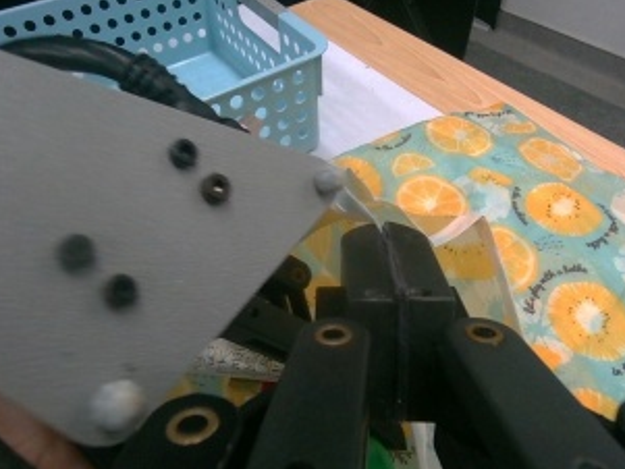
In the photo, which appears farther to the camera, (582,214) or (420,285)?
(582,214)

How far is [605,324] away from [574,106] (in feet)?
4.60

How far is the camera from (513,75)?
151.4 cm

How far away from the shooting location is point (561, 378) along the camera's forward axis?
219mm

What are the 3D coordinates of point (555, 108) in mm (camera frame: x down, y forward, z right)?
(-400, 1384, 773)

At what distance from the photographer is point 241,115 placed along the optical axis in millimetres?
283

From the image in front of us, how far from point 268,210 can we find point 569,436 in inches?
2.09

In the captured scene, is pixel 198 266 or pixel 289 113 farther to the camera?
pixel 289 113

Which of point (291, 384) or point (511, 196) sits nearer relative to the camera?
point (291, 384)

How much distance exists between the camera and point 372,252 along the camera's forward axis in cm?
12.3

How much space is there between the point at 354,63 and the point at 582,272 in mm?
279

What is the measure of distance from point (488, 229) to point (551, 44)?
165.7 centimetres

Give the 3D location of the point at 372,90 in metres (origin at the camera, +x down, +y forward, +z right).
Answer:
(-0.128, 0.396, 0.054)

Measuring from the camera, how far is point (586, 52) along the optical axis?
4.886 ft

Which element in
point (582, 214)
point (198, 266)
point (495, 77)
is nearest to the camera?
point (198, 266)

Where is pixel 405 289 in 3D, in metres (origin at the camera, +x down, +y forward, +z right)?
(0.013, 0.103, 0.022)

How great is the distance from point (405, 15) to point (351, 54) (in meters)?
1.07

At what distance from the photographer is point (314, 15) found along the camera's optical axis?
0.53 meters

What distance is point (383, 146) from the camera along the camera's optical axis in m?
0.33

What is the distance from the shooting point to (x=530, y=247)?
27.0 cm

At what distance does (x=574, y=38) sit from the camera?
4.941 ft

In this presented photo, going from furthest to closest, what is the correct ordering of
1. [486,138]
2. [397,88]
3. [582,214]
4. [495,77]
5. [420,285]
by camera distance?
[495,77] → [397,88] → [486,138] → [582,214] → [420,285]

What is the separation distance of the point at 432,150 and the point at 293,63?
11.9cm
